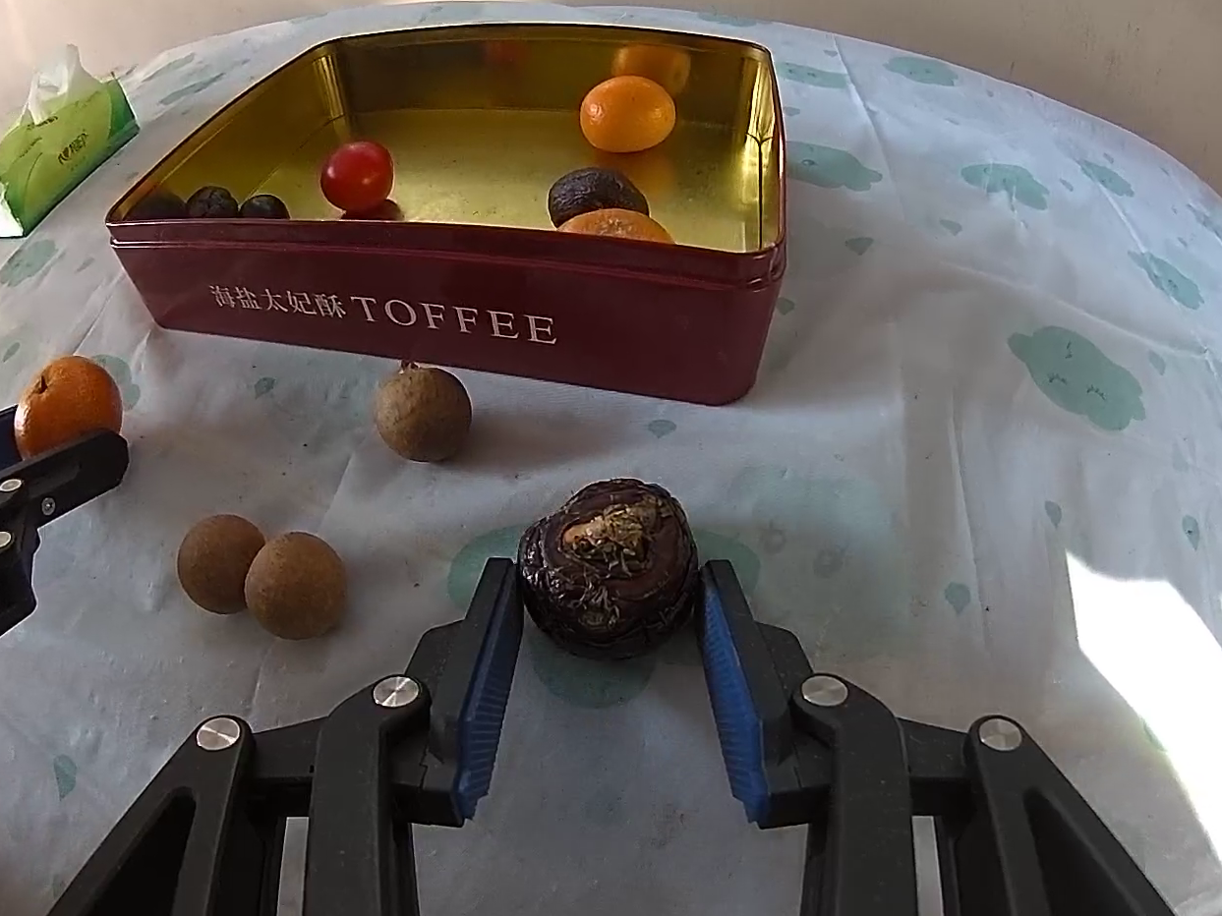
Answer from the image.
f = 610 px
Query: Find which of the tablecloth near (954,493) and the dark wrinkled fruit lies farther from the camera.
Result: the tablecloth
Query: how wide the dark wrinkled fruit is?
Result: 3.6 cm
